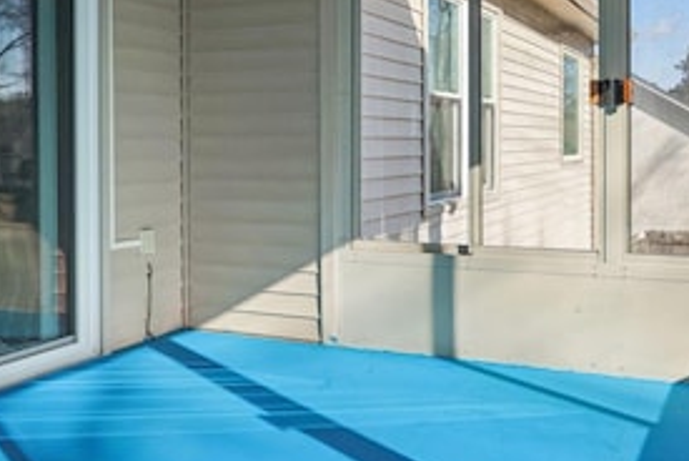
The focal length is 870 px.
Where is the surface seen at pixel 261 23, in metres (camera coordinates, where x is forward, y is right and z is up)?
(4.78, -0.45, 1.14)

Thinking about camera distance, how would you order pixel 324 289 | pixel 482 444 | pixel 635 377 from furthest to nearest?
pixel 324 289 → pixel 635 377 → pixel 482 444

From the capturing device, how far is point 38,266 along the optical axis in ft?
14.2

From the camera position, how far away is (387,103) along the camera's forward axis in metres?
4.68

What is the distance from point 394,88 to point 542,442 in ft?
7.09

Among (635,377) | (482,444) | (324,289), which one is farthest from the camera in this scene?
(324,289)

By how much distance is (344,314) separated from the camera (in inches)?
187

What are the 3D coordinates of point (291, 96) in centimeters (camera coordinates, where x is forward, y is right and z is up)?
(473, -28, 73)

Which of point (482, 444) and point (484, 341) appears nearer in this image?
point (482, 444)

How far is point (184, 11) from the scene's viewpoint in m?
4.98

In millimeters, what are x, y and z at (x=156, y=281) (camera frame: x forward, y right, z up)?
(4993, -1025, -270)

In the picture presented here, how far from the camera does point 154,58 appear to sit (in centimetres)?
483

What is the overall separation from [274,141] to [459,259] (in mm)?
1225

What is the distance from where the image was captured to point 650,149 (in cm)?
392

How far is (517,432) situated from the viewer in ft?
11.1

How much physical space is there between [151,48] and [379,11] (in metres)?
1.26

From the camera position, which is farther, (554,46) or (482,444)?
(554,46)

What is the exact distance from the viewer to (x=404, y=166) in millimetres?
4677

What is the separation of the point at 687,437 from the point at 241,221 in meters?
2.66

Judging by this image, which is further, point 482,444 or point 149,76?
point 149,76

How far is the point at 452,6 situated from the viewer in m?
4.63

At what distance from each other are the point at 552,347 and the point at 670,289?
0.64 meters

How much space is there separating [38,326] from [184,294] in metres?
0.98
